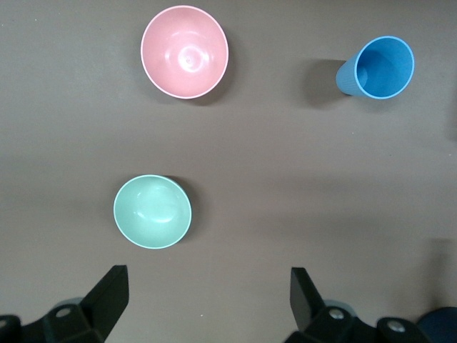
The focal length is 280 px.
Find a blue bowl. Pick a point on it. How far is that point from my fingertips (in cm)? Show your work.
Where the fingertips would meet: pixel (212, 273), depth ≈ 16.4 cm
Blue bowl: pixel (153, 210), depth ≈ 52.3 cm
Ahead = object depth − fingertip depth = 52.3 − 16.4 = 35.9 cm
Right of the fingertips ≈ -13.5 cm
Down from the fingertips ≈ 1.2 cm
Total distance = √(ahead² + right² + down²) = √(35.9² + (-13.5)² + 1.2²) = 38.4 cm
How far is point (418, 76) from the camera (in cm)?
48.0
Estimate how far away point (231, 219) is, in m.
0.532
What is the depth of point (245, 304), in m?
0.568
